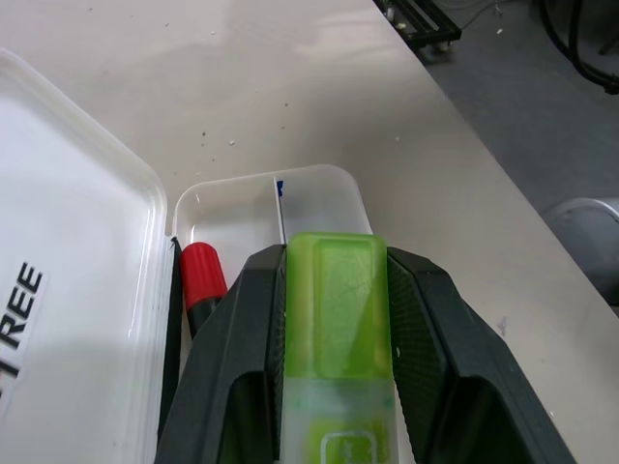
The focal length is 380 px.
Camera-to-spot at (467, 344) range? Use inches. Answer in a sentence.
The camera is 2.4 inches from the spot at (467, 344).
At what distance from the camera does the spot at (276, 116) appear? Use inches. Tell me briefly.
Approximately 9.6 inches.
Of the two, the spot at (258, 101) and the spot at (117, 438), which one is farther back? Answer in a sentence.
The spot at (258, 101) is more distant.
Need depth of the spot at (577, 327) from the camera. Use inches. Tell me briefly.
Around 5.9 inches.
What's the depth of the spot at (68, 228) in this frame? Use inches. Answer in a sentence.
It's about 4.8 inches away.
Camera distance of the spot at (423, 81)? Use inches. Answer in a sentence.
The spot at (423, 81) sits about 10.2 inches away.
